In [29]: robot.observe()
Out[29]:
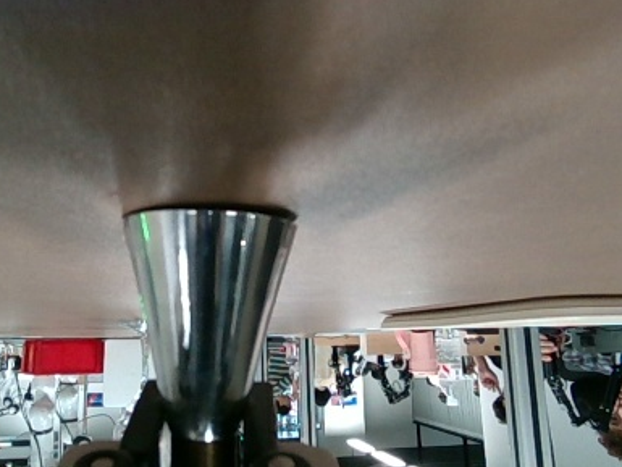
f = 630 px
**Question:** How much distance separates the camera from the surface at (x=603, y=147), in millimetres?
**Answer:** Approx. 103 mm.

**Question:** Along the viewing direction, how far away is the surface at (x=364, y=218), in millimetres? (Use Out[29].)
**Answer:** Approx. 149 mm.

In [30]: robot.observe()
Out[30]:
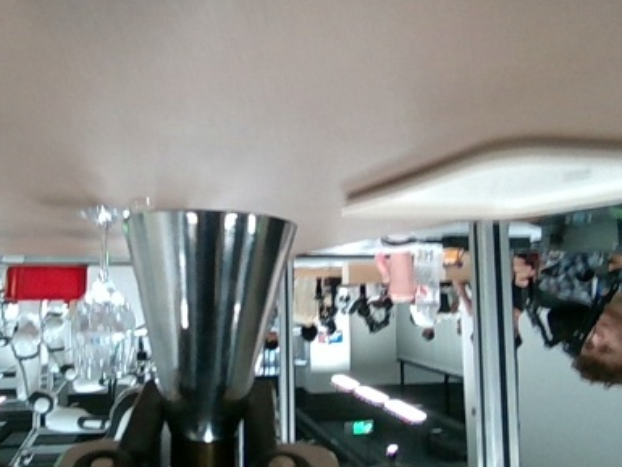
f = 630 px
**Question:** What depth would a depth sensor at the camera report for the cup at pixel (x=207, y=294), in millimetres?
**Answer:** Approx. 126 mm.

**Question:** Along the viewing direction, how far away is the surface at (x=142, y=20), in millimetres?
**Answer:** Approx. 206 mm.

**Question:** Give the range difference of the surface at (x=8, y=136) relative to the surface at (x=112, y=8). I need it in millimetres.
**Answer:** Approx. 160 mm.

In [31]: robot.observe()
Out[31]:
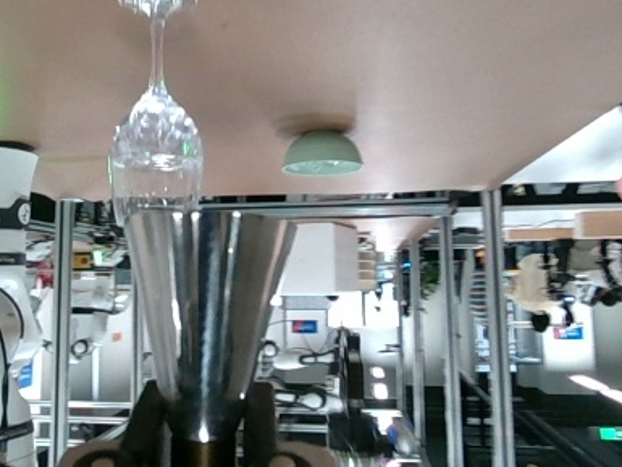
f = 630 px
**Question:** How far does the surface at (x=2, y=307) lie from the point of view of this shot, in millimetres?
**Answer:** Approx. 996 mm.

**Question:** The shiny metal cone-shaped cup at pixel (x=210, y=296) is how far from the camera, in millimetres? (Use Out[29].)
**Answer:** Approx. 125 mm.

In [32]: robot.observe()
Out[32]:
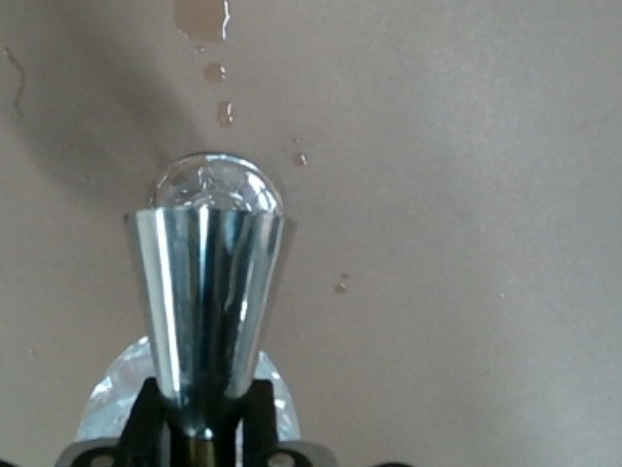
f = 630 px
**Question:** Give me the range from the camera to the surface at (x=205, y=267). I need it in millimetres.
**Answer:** Approx. 129 mm.

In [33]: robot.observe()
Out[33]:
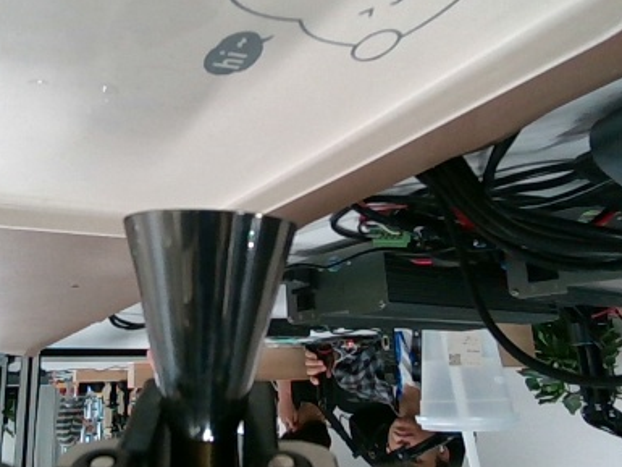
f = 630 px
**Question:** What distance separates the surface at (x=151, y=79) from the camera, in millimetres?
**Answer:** Approx. 207 mm.

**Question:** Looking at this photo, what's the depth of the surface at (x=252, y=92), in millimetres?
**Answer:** Approx. 222 mm.

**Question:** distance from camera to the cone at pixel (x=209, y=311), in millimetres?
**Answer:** Approx. 129 mm.

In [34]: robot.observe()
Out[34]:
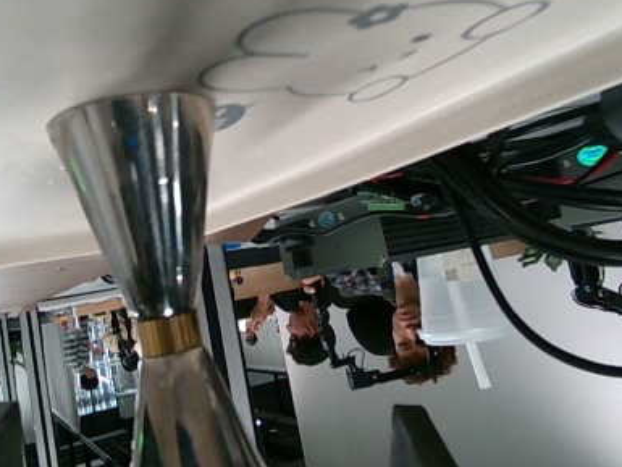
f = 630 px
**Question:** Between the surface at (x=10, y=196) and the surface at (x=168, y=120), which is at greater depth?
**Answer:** The surface at (x=10, y=196).

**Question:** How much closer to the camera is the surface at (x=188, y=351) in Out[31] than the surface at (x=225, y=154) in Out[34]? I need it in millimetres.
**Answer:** 80 mm.

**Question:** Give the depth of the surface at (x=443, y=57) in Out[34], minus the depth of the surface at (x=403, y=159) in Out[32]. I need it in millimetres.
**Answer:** -163 mm.

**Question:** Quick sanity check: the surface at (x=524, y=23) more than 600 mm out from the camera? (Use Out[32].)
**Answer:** No.

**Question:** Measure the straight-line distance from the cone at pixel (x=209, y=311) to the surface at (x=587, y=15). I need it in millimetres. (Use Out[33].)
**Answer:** Approx. 134 mm.

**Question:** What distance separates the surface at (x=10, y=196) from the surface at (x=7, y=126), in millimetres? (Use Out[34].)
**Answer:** Approx. 80 mm.

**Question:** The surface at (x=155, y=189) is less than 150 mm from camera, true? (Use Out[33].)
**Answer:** No.

